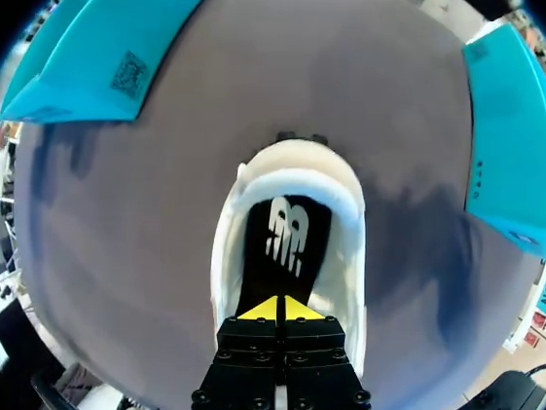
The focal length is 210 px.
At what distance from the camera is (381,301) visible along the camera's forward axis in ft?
0.63

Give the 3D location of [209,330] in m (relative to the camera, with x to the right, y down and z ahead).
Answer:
(-0.077, 0.147, 0.202)

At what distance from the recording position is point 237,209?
0.10 m

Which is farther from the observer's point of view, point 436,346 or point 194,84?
point 436,346

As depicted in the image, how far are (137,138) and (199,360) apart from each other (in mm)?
292

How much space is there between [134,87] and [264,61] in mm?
136

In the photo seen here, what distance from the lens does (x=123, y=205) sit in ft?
0.62

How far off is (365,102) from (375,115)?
0.63 inches

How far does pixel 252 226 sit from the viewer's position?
143mm

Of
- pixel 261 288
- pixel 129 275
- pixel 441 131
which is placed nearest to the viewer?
pixel 261 288

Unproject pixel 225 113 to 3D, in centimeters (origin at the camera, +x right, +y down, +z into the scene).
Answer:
(-4.6, -8.7, 17.8)

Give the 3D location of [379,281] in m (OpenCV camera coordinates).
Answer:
(0.115, 0.082, 0.190)

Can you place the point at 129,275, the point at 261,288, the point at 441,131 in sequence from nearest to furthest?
the point at 261,288 < the point at 441,131 < the point at 129,275

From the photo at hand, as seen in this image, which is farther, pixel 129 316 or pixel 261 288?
pixel 129 316

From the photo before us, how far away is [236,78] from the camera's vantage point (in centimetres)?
17.4

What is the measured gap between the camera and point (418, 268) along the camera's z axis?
0.19 meters

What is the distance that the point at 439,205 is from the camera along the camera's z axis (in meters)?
0.18

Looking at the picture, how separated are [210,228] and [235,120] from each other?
0.10m

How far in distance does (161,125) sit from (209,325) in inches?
8.99

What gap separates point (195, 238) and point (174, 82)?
0.17m

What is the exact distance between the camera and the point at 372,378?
0.679 feet

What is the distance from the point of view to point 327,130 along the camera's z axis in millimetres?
177

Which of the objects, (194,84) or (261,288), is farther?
(194,84)
